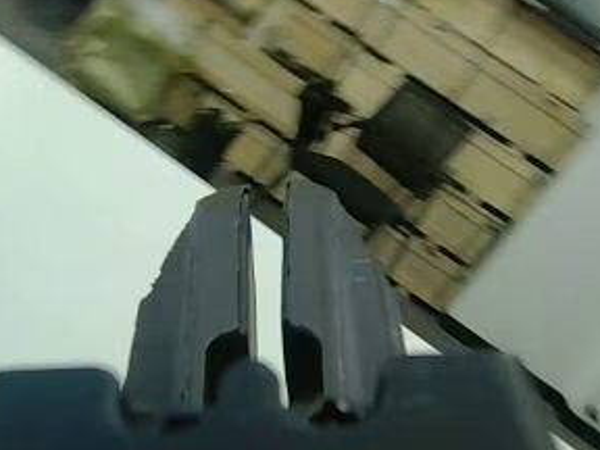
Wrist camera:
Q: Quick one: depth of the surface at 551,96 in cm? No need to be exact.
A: 271 cm
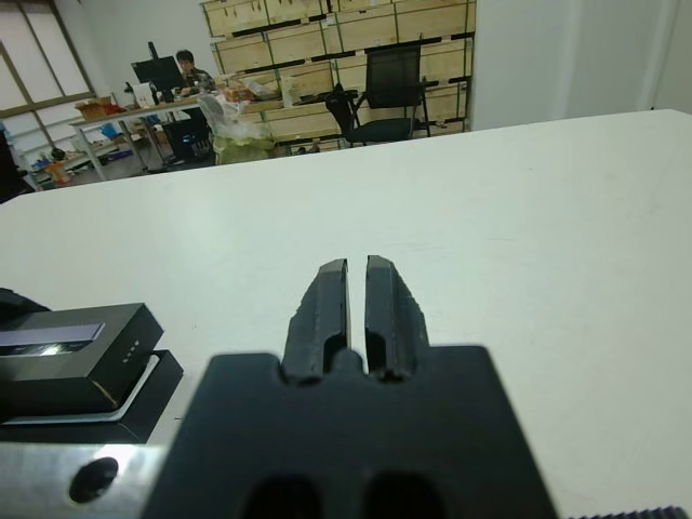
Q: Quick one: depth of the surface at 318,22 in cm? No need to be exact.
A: 241 cm
